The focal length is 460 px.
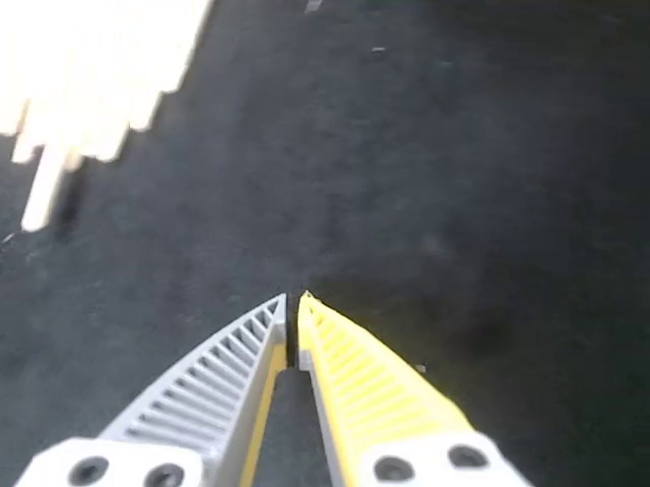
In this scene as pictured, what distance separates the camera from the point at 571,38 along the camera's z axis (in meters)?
0.14

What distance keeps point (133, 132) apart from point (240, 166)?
3.7 cm

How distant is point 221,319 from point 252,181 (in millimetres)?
44

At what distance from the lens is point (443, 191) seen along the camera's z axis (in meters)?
0.14

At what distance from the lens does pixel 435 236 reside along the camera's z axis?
5.48 inches

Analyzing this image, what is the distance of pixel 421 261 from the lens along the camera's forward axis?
13.9 cm

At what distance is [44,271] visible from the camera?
151 millimetres

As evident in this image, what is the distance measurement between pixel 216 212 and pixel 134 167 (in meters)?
0.03

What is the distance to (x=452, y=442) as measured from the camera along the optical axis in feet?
0.24

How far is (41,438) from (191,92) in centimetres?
11.9

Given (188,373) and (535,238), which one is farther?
(535,238)

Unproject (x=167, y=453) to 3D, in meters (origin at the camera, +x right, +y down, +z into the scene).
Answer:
(-0.023, 0.033, 0.072)

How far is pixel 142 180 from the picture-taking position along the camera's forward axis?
0.491ft

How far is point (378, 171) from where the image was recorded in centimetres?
14.2

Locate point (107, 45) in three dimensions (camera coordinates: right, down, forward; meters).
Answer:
(-0.068, -0.064, 0.153)

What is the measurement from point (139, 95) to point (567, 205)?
137mm

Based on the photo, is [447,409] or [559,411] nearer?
[447,409]

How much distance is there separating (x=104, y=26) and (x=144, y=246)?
7.5 centimetres

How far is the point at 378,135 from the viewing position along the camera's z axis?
14.3 cm

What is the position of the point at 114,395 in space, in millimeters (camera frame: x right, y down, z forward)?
(-62, 49, 144)

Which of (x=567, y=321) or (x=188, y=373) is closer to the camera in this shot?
(x=188, y=373)
